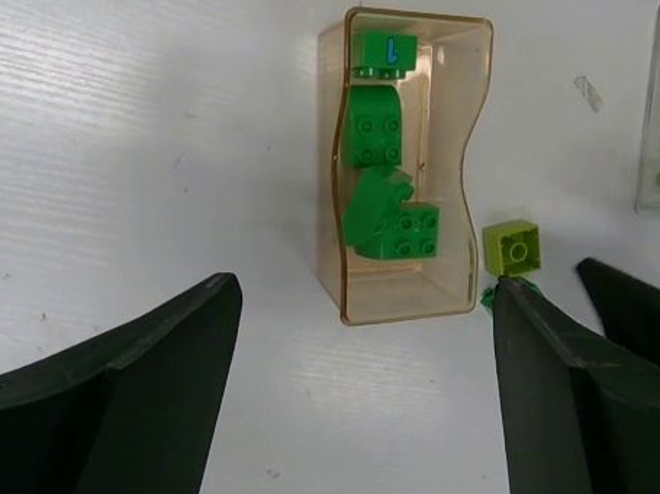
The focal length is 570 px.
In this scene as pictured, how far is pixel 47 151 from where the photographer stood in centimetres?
30.3

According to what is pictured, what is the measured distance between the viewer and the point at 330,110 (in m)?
0.335

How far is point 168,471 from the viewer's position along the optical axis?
10.8cm

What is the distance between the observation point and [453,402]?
41.1cm

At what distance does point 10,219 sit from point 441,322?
265 millimetres

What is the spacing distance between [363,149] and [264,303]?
0.367 ft

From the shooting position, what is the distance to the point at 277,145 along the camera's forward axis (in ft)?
1.093

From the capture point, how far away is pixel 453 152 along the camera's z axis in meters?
0.364

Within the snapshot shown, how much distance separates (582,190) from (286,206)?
216 mm

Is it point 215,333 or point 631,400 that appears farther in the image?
point 215,333

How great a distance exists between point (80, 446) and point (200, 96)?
0.262m

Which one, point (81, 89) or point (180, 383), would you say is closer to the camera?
point (180, 383)

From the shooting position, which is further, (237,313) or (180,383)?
(237,313)

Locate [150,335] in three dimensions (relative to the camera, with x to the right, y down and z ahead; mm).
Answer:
(-32, 16, 104)

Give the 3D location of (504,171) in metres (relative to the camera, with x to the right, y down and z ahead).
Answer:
(0.118, -0.051, 0.377)

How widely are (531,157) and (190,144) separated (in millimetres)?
224

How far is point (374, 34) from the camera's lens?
298 mm

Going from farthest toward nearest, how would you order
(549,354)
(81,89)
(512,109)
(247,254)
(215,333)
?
(512,109) > (247,254) > (81,89) > (215,333) > (549,354)

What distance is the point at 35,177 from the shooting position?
304 millimetres

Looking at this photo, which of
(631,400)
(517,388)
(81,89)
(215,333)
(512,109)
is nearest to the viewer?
(631,400)

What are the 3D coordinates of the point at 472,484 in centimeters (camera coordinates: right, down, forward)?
(10.9, 18.2, 43.4)

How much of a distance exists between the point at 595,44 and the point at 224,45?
250 millimetres

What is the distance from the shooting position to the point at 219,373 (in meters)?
0.138
